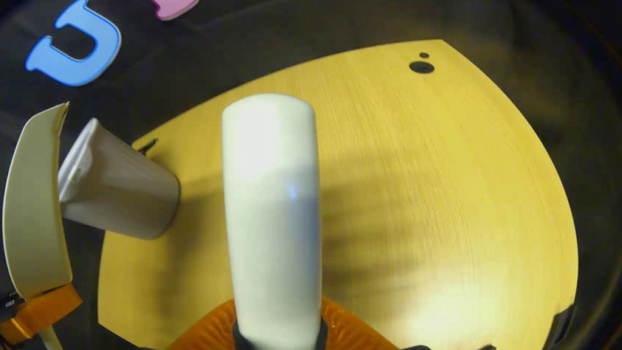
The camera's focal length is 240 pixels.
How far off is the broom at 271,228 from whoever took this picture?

Approximately 8.0 cm.

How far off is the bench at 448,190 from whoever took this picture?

Approximately 28.2 cm.

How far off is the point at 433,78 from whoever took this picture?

Approximately 39.0 cm.

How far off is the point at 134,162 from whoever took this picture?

Approximately 33.7 cm.

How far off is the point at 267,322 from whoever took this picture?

Approximately 7.8 cm.

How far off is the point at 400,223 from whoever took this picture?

Approximately 28.5 cm.

